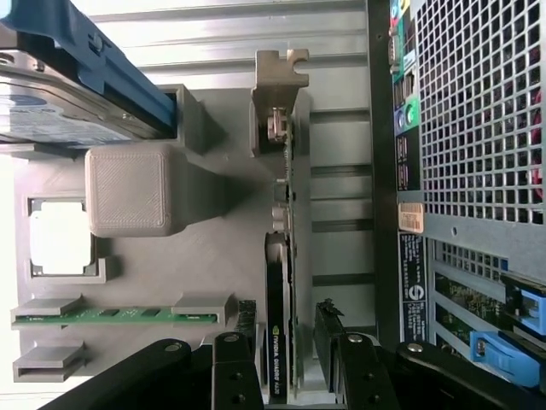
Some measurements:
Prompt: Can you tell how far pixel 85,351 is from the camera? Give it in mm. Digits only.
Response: 246

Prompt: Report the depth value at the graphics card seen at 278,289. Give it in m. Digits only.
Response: 0.167

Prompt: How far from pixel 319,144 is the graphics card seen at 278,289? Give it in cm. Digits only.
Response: 12.1

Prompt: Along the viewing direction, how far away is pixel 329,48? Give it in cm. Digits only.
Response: 24.2

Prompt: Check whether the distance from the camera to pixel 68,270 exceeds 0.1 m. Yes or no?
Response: yes

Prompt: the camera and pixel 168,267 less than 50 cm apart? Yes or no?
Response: yes

